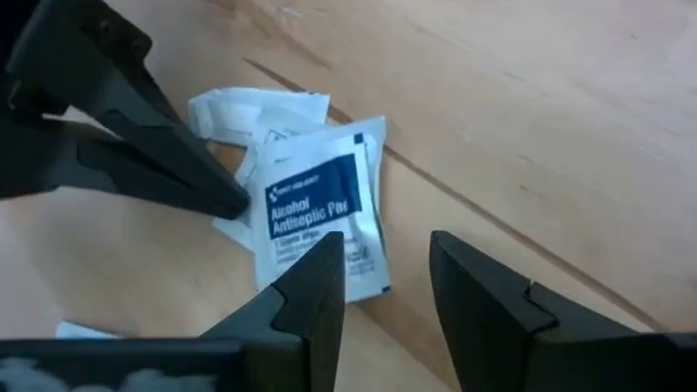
The camera's distance to the spot at pixel (114, 176) comes out to 131 mm.
The spot at pixel (555, 152) has a depth from the camera of 110 mm.
Measured from the camera, the spot at pixel (667, 9) is 104 mm away.
Of the spot at pixel (647, 135) and the spot at pixel (142, 83), the one nearer the lens is the spot at pixel (647, 135).
Looking through the camera, the spot at pixel (518, 68) is about 118 mm away.
As the crow flies, the spot at pixel (114, 176) to the spot at pixel (662, 221) is 155 mm.
The spot at pixel (662, 221) has a depth from the camera of 98 mm.
